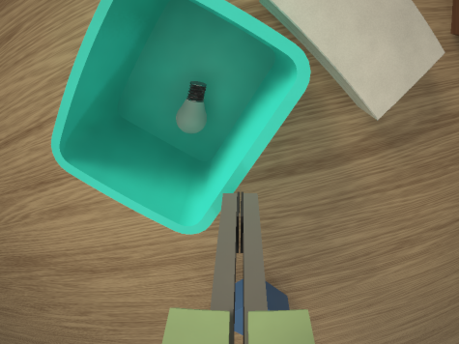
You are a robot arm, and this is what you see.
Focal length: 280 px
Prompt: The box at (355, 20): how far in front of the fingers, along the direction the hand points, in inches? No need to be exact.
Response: To be level with the box at (355, 20), the gripper must still advance 2 inches.

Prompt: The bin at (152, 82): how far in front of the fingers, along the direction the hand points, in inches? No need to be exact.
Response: To be level with the bin at (152, 82), the gripper must still advance 3 inches.

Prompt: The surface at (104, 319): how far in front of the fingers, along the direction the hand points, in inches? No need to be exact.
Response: To be level with the surface at (104, 319), the gripper must still advance 4 inches.

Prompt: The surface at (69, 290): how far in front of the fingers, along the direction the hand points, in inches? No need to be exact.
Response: To be level with the surface at (69, 290), the gripper must still advance 3 inches.

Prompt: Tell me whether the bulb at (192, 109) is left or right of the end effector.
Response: The side of the gripper that the bulb at (192, 109) is on is the left.

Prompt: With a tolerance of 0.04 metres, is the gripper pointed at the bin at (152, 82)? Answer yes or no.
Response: no

